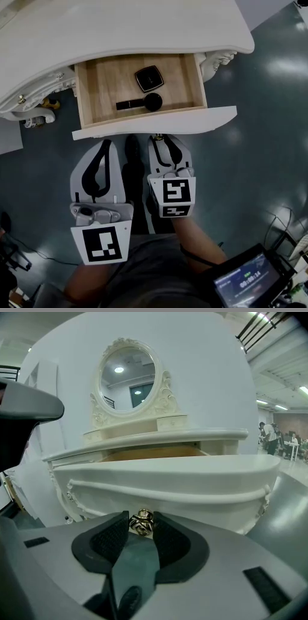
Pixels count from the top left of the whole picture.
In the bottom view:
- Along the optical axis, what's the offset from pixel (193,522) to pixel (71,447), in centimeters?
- 65 centimeters
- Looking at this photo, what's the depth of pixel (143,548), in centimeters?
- 53 centimeters
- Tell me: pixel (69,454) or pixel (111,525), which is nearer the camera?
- pixel (111,525)
